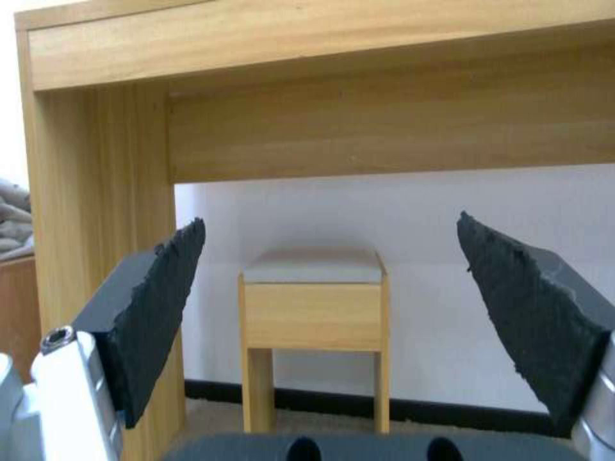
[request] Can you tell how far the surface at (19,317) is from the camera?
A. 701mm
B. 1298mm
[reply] A.
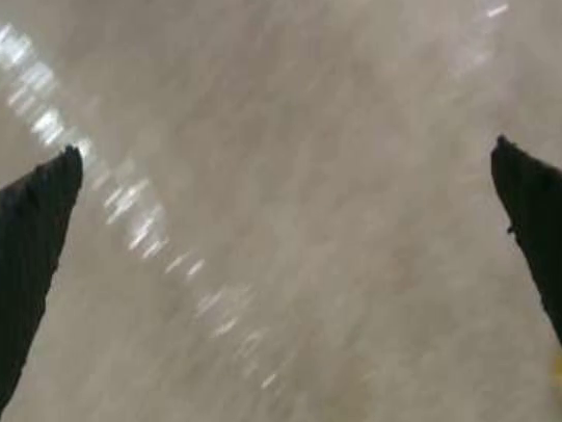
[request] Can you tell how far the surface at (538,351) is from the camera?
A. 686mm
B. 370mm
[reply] A.
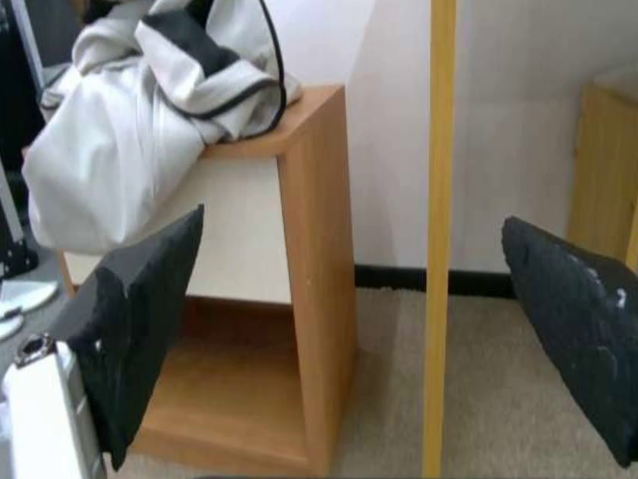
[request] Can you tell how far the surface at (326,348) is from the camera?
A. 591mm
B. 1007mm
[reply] A.
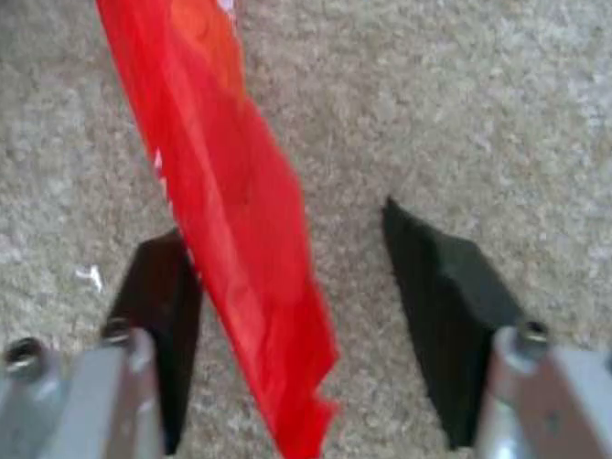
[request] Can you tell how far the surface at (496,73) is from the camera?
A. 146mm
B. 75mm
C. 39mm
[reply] A.
